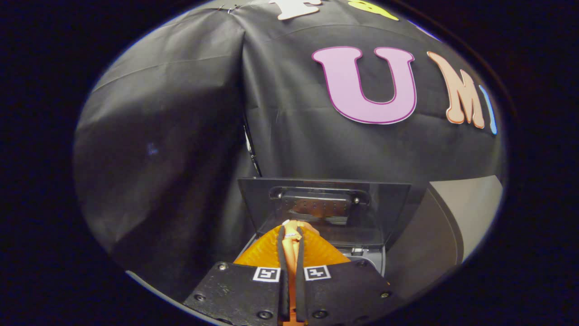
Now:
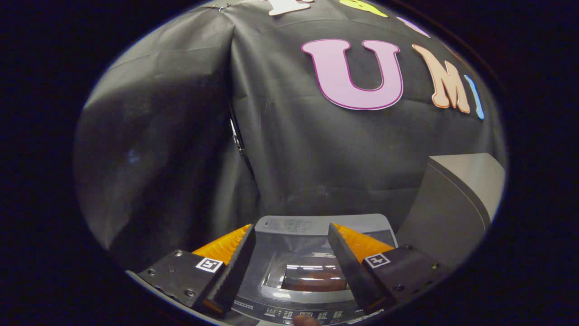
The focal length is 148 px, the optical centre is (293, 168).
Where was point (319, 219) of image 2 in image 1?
hidden
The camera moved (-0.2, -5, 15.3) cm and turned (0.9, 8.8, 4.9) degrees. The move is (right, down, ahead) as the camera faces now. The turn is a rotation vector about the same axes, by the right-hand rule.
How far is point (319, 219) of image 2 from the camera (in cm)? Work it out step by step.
Match in image 1: hidden, so can't triangulate
Estimated depth ~ 37.2 cm
